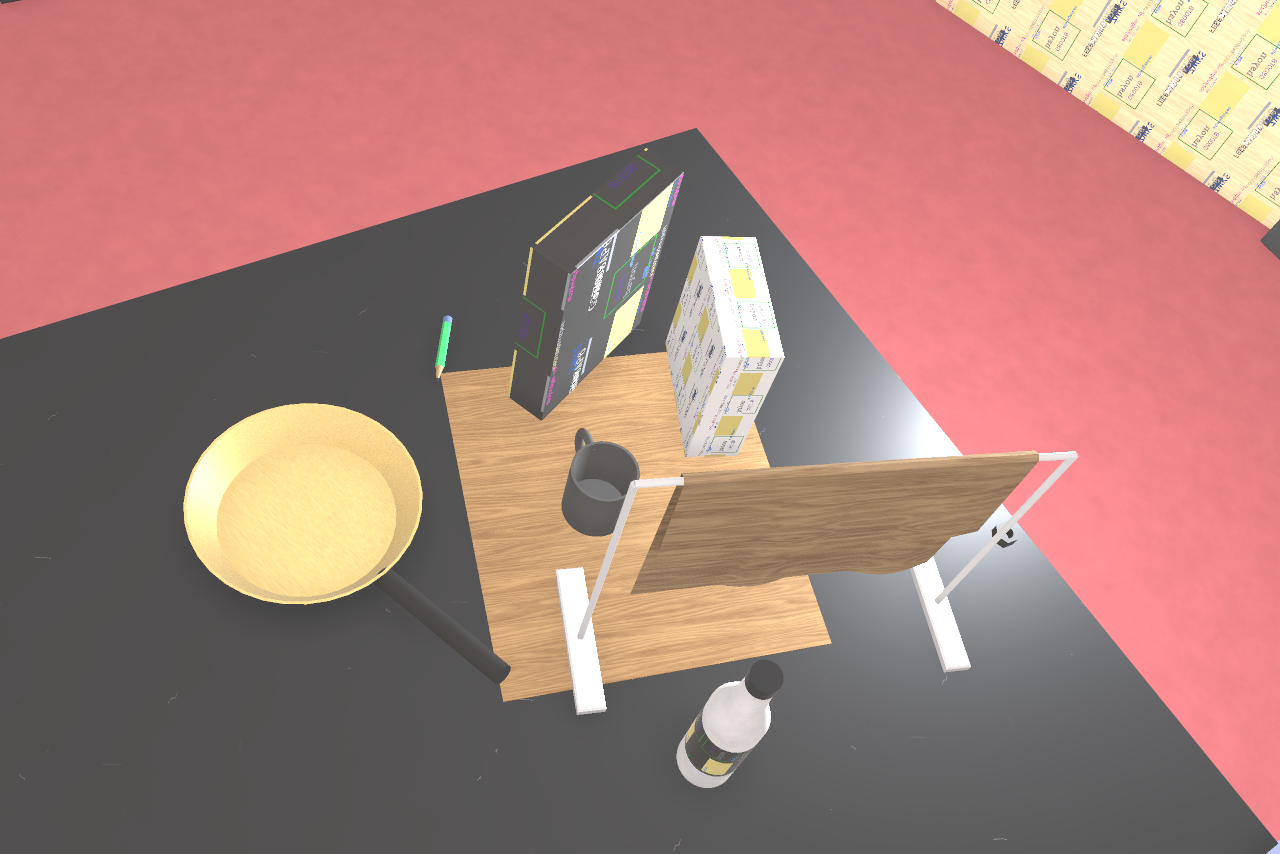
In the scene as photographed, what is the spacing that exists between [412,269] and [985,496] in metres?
0.763

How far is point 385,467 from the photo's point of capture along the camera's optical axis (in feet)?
4.192

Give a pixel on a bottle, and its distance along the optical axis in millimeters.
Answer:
(729,726), 1038 millimeters

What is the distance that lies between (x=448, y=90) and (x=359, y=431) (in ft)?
6.039

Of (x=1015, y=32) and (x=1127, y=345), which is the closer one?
(x=1127, y=345)

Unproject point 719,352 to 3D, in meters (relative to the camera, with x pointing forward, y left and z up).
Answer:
(1.229, -0.085, 0.079)

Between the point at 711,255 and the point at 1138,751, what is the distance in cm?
72.2

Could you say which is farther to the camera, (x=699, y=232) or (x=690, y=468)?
(x=699, y=232)

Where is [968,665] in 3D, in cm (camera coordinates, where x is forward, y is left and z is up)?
(127.7, -36.3, -26.4)

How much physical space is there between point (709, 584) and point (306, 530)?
432mm

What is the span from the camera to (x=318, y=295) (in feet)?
4.611

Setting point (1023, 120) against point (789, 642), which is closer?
point (789, 642)

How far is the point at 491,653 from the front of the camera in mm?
1124

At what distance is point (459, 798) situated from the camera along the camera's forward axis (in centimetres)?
111.2

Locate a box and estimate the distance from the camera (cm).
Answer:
[722, 346], 121.9 cm

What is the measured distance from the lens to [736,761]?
1094mm

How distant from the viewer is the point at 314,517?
124.0cm

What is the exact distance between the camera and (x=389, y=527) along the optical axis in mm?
1250

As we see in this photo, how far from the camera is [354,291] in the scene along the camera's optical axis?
1419 mm
